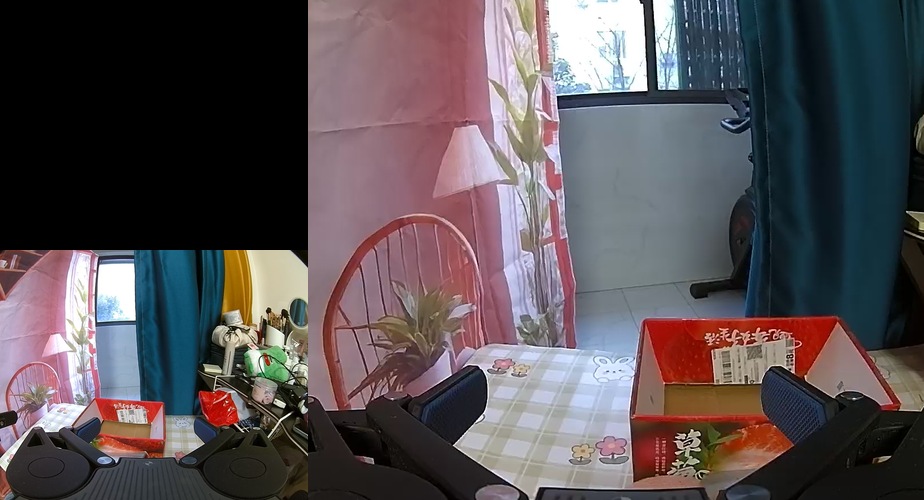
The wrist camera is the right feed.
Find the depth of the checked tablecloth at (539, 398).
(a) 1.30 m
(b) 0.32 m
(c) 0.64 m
c
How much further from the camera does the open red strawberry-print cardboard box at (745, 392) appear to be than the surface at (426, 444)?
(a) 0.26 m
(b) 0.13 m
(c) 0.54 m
c
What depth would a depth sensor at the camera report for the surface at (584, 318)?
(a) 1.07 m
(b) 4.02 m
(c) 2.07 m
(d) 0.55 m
c
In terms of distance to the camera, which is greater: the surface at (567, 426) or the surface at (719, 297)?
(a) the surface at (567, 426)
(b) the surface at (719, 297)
b
